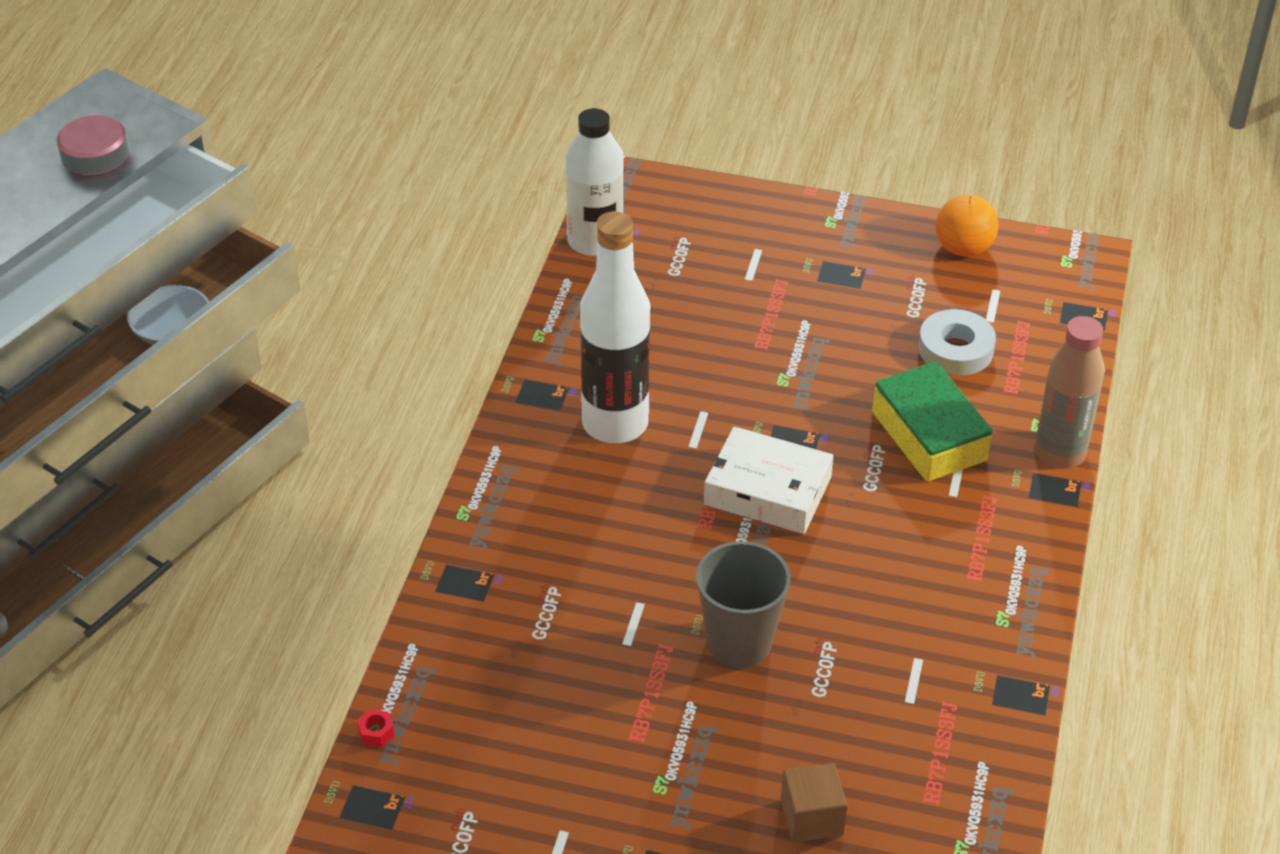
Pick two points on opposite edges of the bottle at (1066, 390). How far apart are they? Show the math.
True size ≈ 4.6 cm
Endpoints: (1045, 386), (1098, 397)
Size in pixels = √((1098 − 1045)² + (397 − 386)²) = 54 px
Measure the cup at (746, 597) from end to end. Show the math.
True size ≈ 10.0 cm
Endpoints: (737, 542), (757, 663)
Size in pixels = √((757 − 737)² + (663 − 542)²) = 123 px
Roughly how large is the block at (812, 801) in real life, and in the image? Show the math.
True size ≈ 5.3 cm
Endpoints: (808, 767), (818, 838)
Size in pixels = √((818 − 808)² + (838 − 767)²) = 72 px
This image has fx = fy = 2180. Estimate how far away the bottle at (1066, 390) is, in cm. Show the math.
Depth = focal length × true size ÷ size in pixels = 2180 × 4.6 ÷ 54 = 185.7 cm
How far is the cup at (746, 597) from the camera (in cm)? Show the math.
Depth = focal length × true size ÷ size in pixels = 2180 × 10.0 ÷ 123 = 177.2 cm
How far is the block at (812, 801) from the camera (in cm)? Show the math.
Depth = focal length × true size ÷ size in pixels = 2180 × 5.3 ÷ 72 = 160.5 cm
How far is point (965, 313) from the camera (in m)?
2.051
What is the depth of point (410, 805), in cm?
167.6
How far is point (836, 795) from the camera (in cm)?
163.7
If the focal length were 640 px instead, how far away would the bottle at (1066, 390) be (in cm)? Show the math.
Depth = focal length × true size ÷ size in pixels = 640 × 4.6 ÷ 54 = 54.5 cm
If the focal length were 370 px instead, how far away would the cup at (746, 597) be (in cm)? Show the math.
Depth = focal length × true size ÷ size in pixels = 370 × 10.0 ÷ 123 = 30.1 cm
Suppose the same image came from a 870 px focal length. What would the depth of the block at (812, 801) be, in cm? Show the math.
Depth = focal length × true size ÷ size in pixels = 870 × 5.3 ÷ 72 = 64.0 cm
